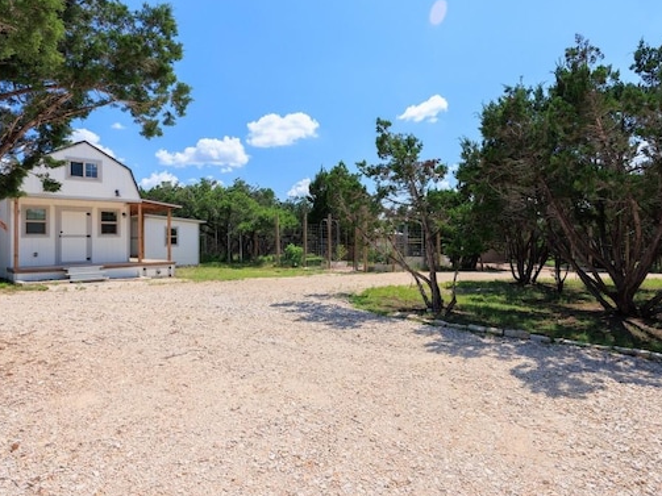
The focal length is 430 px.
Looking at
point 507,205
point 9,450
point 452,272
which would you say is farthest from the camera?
point 452,272

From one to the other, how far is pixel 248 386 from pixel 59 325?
4.54 m

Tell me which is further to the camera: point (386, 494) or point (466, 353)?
point (466, 353)

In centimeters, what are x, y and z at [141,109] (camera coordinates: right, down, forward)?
(-245, -180, 573)

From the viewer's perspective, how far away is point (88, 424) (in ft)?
11.6

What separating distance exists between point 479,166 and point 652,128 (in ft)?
9.23

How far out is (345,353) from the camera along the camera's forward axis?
5.65 m

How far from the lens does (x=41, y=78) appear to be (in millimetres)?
4717

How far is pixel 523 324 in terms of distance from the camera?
759cm

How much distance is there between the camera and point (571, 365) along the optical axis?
16.9ft

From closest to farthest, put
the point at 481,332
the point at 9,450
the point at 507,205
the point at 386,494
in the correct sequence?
1. the point at 386,494
2. the point at 9,450
3. the point at 481,332
4. the point at 507,205

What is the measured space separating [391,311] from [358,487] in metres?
6.44

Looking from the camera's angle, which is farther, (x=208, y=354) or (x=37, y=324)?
(x=37, y=324)

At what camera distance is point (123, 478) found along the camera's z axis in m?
2.74

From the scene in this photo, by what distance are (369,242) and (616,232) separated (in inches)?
209

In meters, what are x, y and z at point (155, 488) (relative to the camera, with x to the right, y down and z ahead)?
(-1.04, 1.44, 2.62)

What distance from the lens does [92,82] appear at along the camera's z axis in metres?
4.78

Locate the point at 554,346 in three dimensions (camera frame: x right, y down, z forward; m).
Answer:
(3.28, 1.45, 6.10)

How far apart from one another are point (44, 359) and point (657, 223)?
34.0 ft

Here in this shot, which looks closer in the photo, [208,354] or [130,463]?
[130,463]

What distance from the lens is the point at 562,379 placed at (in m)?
4.59

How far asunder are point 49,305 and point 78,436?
23.4 feet

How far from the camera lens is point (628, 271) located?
803 centimetres
